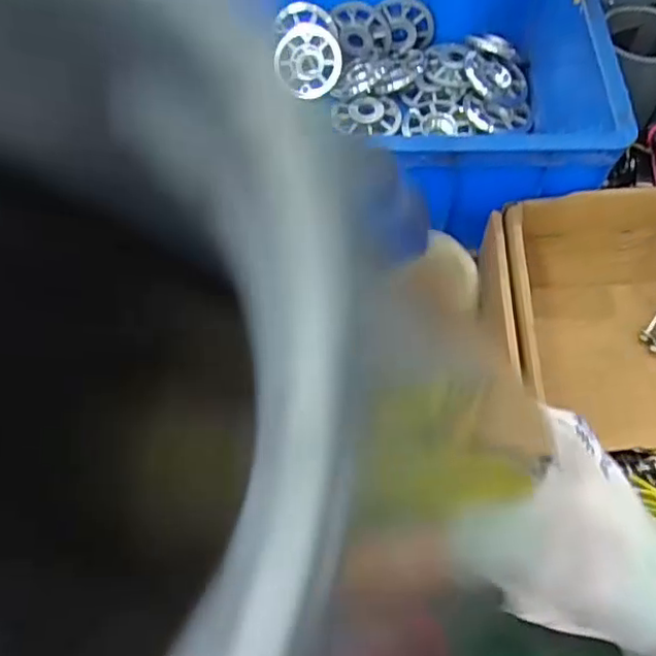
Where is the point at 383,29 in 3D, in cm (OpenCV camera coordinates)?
(5.8, -31.6, 66.6)

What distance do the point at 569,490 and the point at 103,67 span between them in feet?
2.07

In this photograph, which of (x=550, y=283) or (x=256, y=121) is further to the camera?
(x=256, y=121)

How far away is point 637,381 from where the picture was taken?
47.0 centimetres

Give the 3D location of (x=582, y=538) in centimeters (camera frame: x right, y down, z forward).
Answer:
(9.5, 7.9, 23.6)

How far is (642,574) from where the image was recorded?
0.23 meters

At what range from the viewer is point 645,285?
0.55 meters

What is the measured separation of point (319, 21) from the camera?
666 millimetres

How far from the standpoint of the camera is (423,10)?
66.2 centimetres

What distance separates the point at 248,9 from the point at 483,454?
59.4cm

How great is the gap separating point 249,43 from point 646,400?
1.720 ft

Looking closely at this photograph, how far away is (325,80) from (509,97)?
192mm

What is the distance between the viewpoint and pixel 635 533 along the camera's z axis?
0.775 feet

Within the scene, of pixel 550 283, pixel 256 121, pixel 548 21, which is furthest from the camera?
pixel 256 121

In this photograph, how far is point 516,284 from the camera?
45.8cm

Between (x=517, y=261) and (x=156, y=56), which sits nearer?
(x=517, y=261)

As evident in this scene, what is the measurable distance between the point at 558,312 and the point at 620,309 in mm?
53

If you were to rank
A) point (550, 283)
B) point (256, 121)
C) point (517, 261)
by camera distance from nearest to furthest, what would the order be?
point (517, 261), point (550, 283), point (256, 121)

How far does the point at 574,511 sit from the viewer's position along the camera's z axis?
0.24m

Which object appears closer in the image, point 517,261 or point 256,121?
point 517,261

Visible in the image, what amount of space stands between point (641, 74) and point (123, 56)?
0.51m

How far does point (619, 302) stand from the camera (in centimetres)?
53.0

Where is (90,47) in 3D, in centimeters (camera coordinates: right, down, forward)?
(-24.9, -29.4, 66.0)
